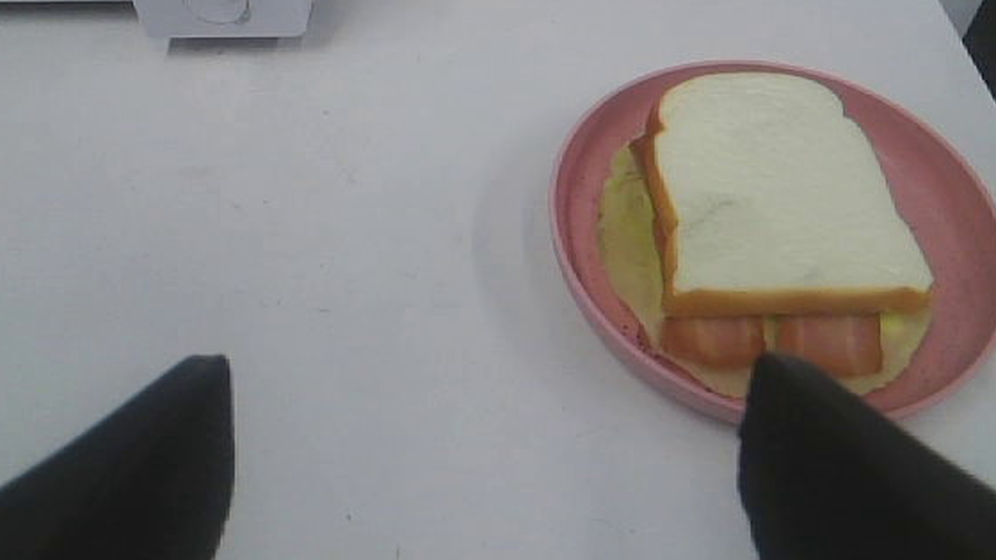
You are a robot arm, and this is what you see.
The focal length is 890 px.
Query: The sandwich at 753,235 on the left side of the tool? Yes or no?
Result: no
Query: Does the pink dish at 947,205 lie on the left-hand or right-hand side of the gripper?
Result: Pretty sure it's right.
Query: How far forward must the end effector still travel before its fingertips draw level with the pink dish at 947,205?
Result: The pink dish at 947,205: 29.4 centimetres.
